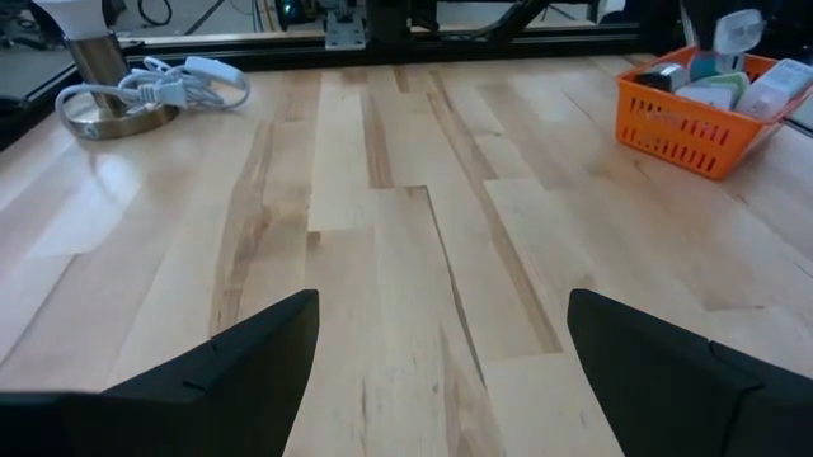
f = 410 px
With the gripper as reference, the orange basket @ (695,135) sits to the right.
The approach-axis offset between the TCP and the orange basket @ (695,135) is 224 mm.
